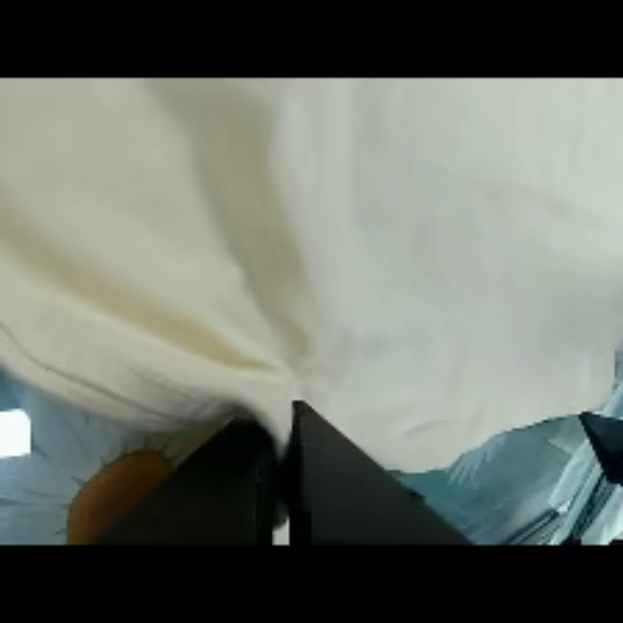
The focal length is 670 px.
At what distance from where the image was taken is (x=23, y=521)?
0.179m

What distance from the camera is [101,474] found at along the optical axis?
191 millimetres

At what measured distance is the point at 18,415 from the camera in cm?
16.3

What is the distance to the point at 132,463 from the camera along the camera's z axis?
0.197 m

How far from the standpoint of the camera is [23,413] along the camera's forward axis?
164 mm

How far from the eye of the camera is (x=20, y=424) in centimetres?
16.5

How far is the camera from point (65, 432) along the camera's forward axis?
176mm

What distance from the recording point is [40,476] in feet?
0.579

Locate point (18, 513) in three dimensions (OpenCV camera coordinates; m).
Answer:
(-0.072, 0.051, 0.177)

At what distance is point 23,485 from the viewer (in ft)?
0.571
